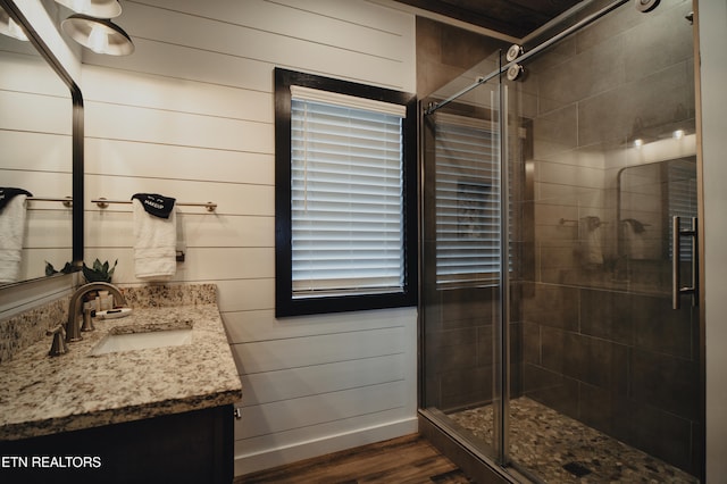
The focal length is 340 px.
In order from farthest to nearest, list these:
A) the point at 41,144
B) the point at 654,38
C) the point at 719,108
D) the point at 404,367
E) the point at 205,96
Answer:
the point at 404,367 → the point at 205,96 → the point at 654,38 → the point at 41,144 → the point at 719,108

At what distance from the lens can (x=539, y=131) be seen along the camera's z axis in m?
2.00

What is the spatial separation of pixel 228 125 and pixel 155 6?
63cm

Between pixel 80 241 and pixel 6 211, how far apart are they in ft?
1.88

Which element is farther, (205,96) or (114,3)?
(205,96)

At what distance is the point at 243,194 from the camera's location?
5.88 feet

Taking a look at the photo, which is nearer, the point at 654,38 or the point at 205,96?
the point at 654,38

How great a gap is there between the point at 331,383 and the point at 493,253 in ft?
3.88

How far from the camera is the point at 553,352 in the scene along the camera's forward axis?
205 cm

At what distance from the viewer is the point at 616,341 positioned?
180cm

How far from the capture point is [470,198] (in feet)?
6.59

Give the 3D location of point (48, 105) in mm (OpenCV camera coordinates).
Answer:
(-1131, -491, 1213)

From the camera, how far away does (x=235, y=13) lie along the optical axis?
1.79 m

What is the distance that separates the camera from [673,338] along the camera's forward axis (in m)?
1.51

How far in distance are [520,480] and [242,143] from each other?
2116mm

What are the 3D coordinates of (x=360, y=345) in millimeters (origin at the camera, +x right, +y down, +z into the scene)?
(-17, 628, 2043)

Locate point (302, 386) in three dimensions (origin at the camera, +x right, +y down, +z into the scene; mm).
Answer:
(-343, 816, 1906)

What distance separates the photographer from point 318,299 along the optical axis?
75.9 inches

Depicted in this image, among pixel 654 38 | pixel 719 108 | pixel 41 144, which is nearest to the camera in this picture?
pixel 719 108

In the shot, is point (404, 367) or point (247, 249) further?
point (404, 367)

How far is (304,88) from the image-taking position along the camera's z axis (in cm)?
189

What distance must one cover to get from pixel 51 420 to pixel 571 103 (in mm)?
2469

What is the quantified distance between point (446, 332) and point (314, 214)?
110cm
